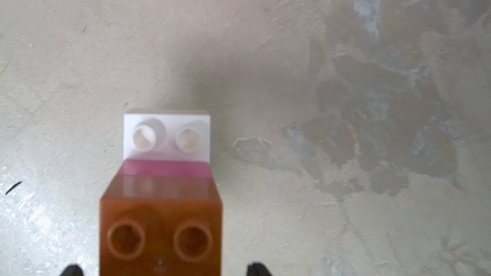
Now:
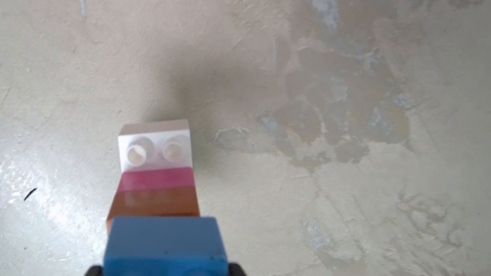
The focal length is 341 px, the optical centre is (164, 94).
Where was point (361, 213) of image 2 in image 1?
[395, 257]
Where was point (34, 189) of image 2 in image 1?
[19, 182]
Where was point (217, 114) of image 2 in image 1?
[237, 119]
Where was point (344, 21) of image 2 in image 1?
[388, 31]
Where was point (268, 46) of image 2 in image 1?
[301, 48]
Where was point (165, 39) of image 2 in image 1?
[186, 28]
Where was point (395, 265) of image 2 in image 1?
out of view
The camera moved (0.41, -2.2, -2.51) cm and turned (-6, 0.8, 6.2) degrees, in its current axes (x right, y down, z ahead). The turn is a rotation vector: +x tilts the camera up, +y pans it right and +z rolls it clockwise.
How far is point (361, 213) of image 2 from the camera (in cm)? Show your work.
Match in image 1: (395, 257)
Lens distortion: small, but non-square pixels can throw off triangulation
Depth by eye ~ 21.7 cm
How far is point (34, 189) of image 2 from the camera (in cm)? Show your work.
Match in image 1: (19, 182)
Lens distortion: small, but non-square pixels can throw off triangulation
Depth by eye ~ 21.8 cm
